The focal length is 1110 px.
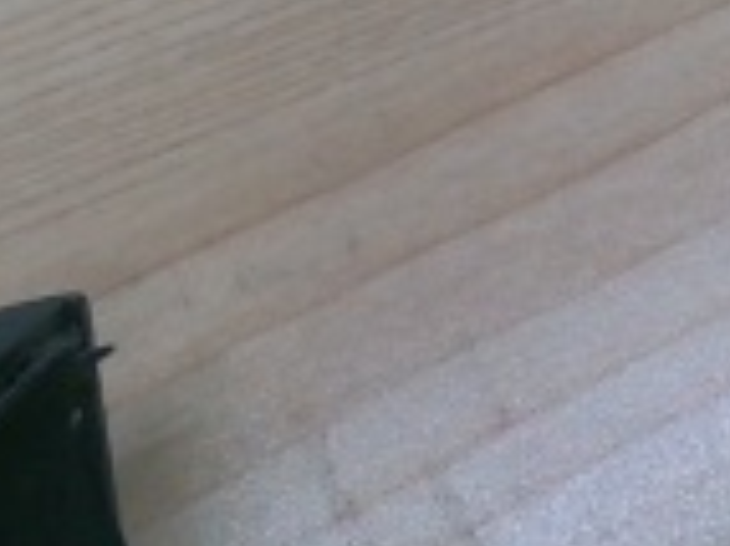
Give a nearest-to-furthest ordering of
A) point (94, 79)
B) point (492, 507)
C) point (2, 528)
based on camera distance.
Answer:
point (2, 528), point (492, 507), point (94, 79)

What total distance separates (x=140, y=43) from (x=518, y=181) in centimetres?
4.5

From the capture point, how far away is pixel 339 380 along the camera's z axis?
0.106 meters

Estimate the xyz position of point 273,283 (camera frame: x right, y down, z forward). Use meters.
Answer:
(-0.009, 0.001, 0.112)

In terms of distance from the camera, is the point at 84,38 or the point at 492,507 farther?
the point at 84,38

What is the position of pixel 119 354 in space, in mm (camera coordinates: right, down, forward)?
(-23, 8, 111)

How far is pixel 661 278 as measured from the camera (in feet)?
0.348

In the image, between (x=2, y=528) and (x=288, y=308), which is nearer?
(x=2, y=528)

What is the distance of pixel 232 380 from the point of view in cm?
10.8

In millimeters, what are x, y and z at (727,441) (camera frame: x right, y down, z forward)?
(33, 15, 98)

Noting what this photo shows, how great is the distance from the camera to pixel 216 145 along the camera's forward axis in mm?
120

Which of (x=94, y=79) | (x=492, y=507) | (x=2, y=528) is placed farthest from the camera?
(x=94, y=79)

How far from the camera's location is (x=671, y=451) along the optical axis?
0.098 meters

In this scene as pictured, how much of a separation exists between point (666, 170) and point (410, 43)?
1.25 inches

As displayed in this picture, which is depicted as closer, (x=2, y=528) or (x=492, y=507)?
(x=2, y=528)

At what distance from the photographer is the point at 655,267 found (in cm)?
10.6

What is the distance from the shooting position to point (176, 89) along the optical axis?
0.406 ft

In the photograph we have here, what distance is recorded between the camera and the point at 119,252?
4.54 inches

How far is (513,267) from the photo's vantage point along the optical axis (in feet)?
0.357

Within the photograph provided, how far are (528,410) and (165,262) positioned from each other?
0.039m

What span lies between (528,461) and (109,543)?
0.036 metres

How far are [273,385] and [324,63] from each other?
1.47 inches
